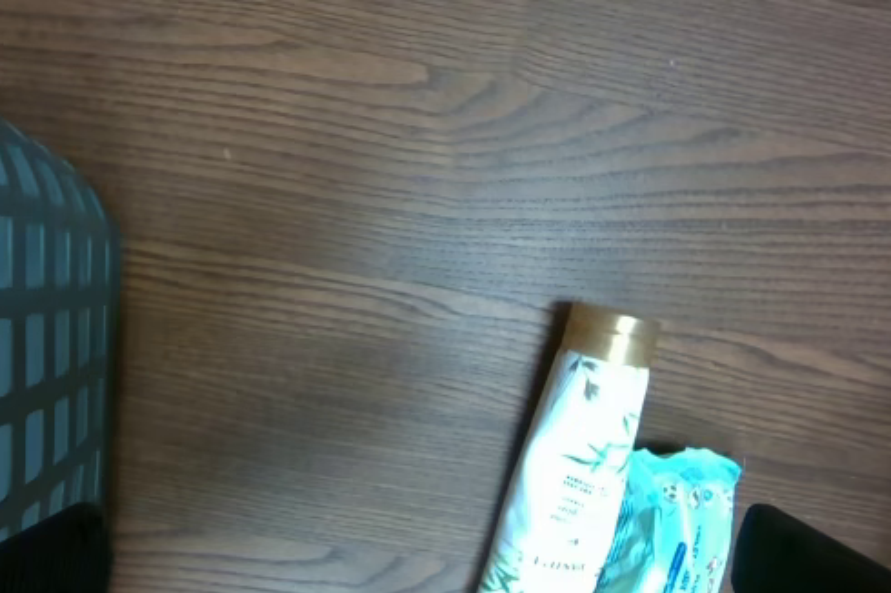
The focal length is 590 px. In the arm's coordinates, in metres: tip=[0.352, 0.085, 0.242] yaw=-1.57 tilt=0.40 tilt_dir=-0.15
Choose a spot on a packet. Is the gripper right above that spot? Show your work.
Packet: pixel (659, 584)
Spot straight below the gripper: (384, 363)
Error right in the image ≈ 0.155 m
Error up in the image ≈ -0.120 m
Image right, in the arm's axes = (cos(yaw), sin(yaw)) = (cos(-1.57), sin(-1.57)) = (0.001, -1.000)
Image up, in the arm's axes = (-sin(yaw), cos(yaw)) = (1.000, 0.001)
Move = error right * image right + error up * image up = 0.155 * (0.001, -1.000) + (-0.120) * (1.000, 0.001) = (-0.120, -0.155) m
New position = tip + move = (0.352, 0.085) + (-0.120, -0.155) = (0.232, -0.070) m
Distance to move = sqrt((-0.120)^2 + (-0.155)^2) = 0.196 m
Lined up (within 0.02 m)? 0.196 >= 0.02, so no
